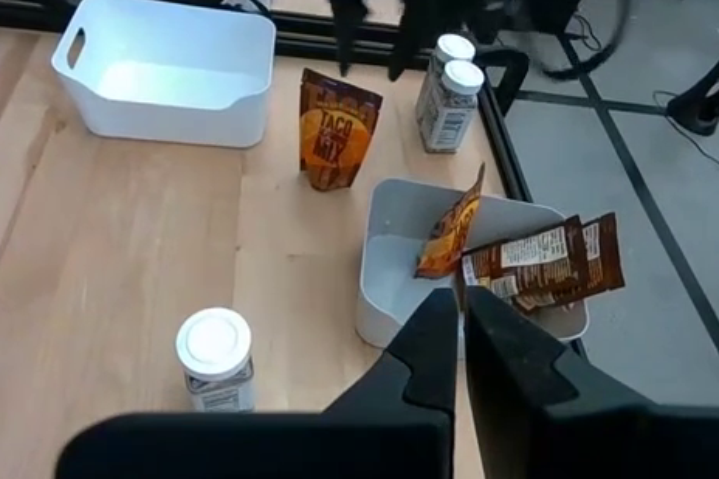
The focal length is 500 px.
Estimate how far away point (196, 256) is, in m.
0.46
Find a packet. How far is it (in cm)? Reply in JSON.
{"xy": [340, 106], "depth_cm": 47.8}
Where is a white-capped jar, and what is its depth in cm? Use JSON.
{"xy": [213, 335], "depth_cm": 31.2}
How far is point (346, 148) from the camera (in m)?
0.50
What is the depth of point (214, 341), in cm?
31.0
